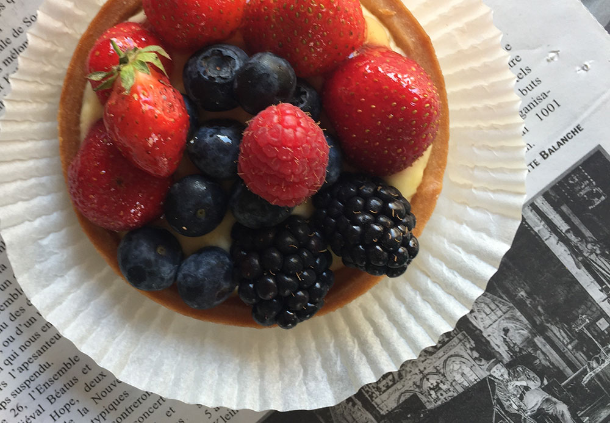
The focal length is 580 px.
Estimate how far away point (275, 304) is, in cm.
13.7
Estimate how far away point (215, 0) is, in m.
0.135
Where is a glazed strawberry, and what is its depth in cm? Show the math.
Pixel: (382, 110)
Edge pixels: (364, 49), (399, 169)
Size in pixels = √((399 − 364)² + (169 − 49)²) = 125 px
Physical size ≈ 3.1 cm
Depth = focal length × physical size / size in pixels = 580 × 3.1 / 125 = 14.4 cm
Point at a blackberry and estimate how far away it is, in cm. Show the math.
Pixel: (282, 271)
Edge pixels: (266, 228), (300, 321)
Size in pixels = √((300 − 266)² + (321 − 228)²) = 99 px
Physical size ≈ 2.3 cm
Depth = focal length × physical size / size in pixels = 580 × 2.3 / 99 = 13.5 cm
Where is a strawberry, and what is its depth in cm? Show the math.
Pixel: (145, 112)
Edge pixels: (112, 41), (165, 175)
Size in pixels = √((165 − 112)² + (175 − 41)²) = 144 px
Physical size ≈ 3.1 cm
Depth = focal length × physical size / size in pixels = 580 × 3.1 / 144 = 12.5 cm
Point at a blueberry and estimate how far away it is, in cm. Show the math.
Pixel: (213, 76)
Edge pixels: (202, 108), (224, 44)
Size in pixels = √((224 − 202)² + (108 − 44)²) = 68 px
Physical size ≈ 1.6 cm
Depth = focal length × physical size / size in pixels = 580 × 1.6 / 68 = 13.6 cm
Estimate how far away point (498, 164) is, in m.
0.170
